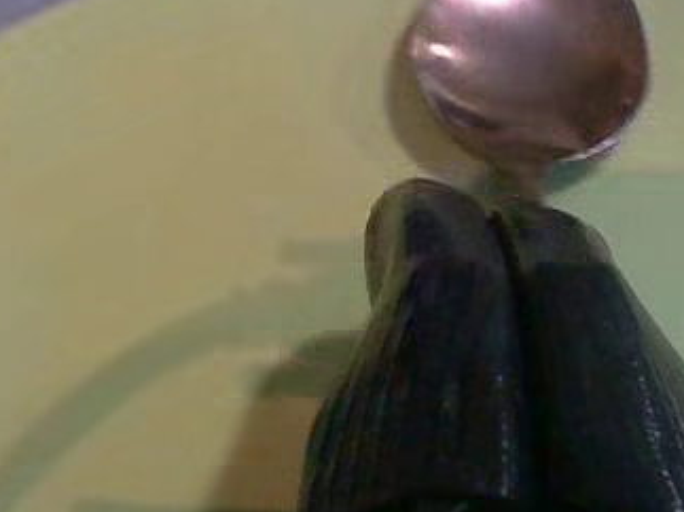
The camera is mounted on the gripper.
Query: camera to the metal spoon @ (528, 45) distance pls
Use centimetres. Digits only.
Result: 12.4
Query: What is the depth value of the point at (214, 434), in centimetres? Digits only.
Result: 10.2
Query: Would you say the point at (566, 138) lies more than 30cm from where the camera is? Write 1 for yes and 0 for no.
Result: 0
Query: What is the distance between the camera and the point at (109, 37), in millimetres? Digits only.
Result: 129
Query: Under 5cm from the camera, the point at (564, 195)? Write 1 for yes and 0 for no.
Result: 0
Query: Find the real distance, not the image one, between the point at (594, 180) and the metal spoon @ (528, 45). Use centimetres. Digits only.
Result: 2.4
